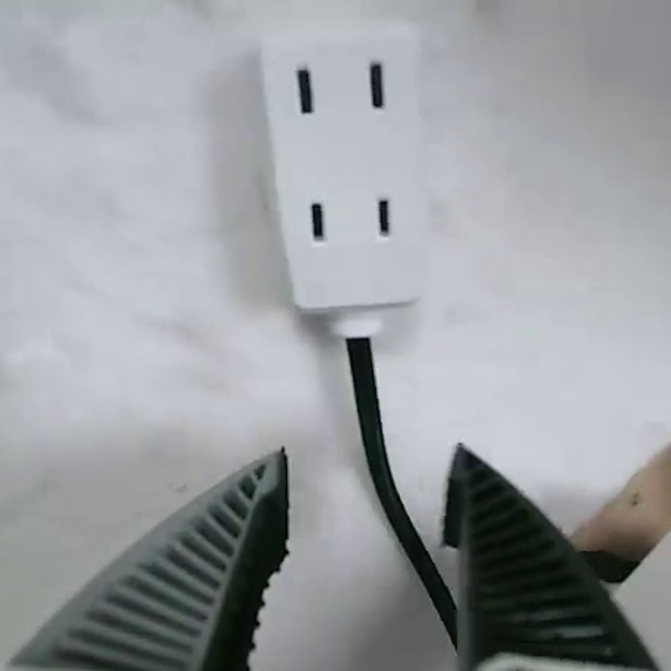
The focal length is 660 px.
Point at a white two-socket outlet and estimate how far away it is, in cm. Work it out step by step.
Location: (343, 88)
Edges: (338, 30), (361, 308)
Size in pixels = sqrt((361 - 338)**2 + (308 - 30)**2) = 279 px
Actual size ~ 5.4 cm
Distance from the camera = focal length * actual size / size in pixels = 660 * 5.4 / 279 = 12.8 cm
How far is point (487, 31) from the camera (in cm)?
12.7
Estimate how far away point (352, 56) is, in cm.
12.6
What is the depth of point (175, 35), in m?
0.126
